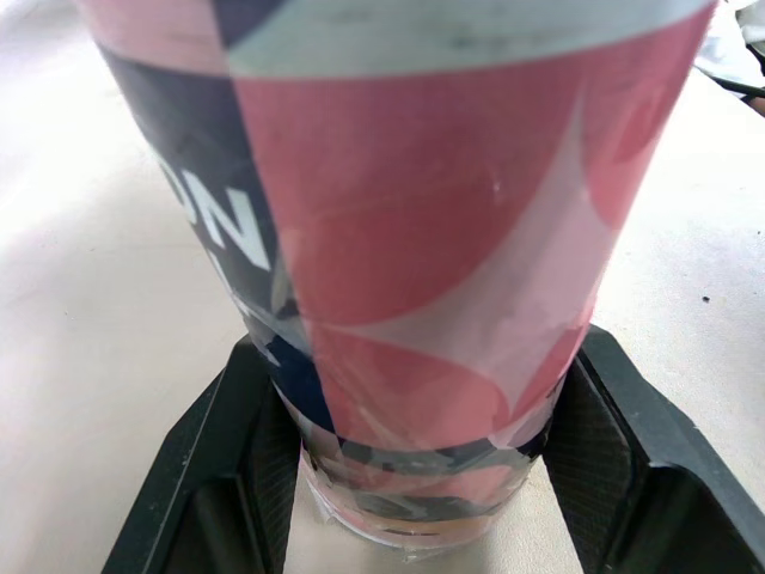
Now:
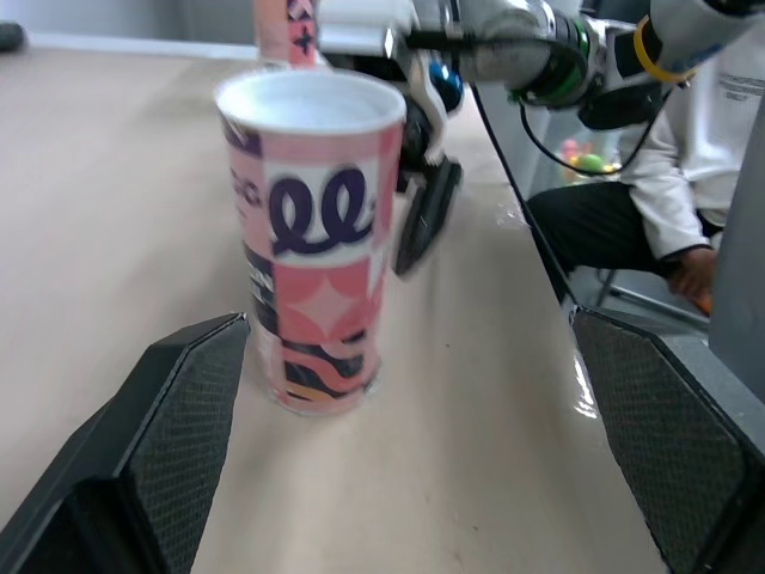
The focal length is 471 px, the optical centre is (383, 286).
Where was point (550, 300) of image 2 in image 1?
out of view
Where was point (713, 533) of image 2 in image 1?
on the gripper
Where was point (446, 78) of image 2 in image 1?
out of view
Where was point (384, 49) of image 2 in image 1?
out of view
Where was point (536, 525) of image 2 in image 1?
out of view
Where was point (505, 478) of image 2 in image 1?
out of view
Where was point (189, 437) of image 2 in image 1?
on the gripper
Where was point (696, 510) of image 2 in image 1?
on the gripper
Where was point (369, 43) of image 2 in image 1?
out of view
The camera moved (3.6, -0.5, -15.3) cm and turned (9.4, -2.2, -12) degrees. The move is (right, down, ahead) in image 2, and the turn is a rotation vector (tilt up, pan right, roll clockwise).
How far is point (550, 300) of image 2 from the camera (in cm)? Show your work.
In image 1: out of view, so can't triangulate
Depth by eye ≈ 30.2 cm
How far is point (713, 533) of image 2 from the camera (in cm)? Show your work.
In image 1: it moves with the camera, so can't triangulate
Depth by eye ≈ 6.3 cm
